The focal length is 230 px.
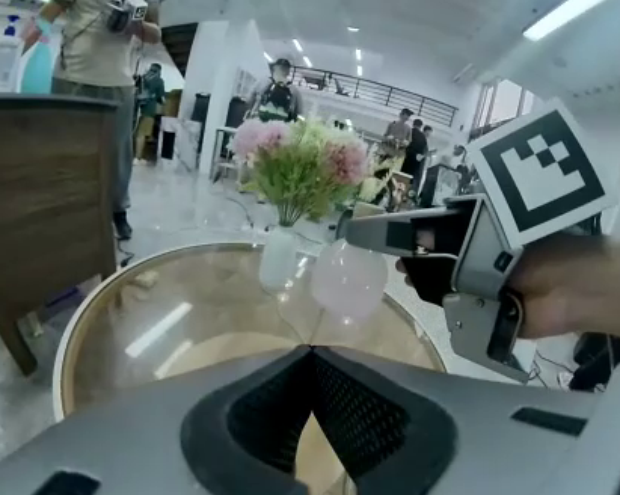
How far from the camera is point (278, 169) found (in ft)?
1.111

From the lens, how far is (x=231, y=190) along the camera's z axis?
2.721 metres

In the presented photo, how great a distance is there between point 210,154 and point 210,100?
834 mm

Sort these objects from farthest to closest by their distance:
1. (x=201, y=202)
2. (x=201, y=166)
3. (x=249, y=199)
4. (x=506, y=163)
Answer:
(x=201, y=166) > (x=249, y=199) > (x=201, y=202) > (x=506, y=163)

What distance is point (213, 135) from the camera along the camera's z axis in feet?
9.840

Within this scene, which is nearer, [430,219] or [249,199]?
[430,219]

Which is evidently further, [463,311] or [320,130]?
[320,130]

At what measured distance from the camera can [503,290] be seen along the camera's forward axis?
108mm

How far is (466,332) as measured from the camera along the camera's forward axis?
5.14 inches

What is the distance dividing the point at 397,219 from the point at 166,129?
148.42 inches

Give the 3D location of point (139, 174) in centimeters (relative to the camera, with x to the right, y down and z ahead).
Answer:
(-224.5, -93.7, 249.1)

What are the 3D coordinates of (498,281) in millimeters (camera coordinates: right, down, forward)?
(101, 19, 101)

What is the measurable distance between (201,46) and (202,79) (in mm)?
617

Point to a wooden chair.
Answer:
(29,212)

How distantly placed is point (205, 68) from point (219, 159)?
5.452ft

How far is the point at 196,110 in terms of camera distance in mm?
3199

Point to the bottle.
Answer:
(350, 275)

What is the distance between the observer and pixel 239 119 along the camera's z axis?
123.04 inches

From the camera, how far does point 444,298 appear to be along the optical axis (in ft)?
0.473
